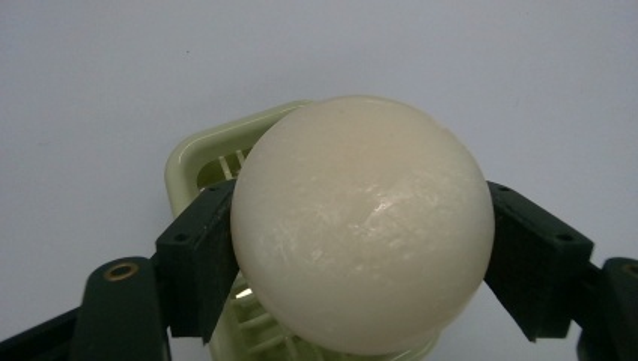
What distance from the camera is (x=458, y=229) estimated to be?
0.07 m

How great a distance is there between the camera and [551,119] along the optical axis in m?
0.20

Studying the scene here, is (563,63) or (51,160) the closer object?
(51,160)

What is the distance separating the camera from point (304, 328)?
0.07 metres

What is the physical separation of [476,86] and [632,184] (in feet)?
0.33

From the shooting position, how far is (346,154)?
0.07 m

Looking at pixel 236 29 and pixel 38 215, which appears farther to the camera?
pixel 236 29

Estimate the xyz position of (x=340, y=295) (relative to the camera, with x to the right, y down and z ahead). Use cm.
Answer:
(0.4, 2.3, 6.6)

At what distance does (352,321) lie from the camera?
0.07m

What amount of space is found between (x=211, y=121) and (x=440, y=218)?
157 millimetres

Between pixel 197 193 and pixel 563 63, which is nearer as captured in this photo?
pixel 197 193

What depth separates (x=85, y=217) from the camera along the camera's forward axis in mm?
165

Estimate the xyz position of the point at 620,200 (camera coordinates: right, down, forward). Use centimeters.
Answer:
(16.4, 1.1, 17.6)

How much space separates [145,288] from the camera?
0.06 meters

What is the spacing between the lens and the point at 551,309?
0.227 feet

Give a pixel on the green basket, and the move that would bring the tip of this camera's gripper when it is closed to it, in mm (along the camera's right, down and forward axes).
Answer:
(197,160), offset (-66, -17, 37)

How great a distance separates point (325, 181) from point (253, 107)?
0.453ft

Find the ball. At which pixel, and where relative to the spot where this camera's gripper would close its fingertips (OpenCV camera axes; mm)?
(363, 224), offset (0, 2, -46)

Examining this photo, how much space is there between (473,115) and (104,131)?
0.22 m
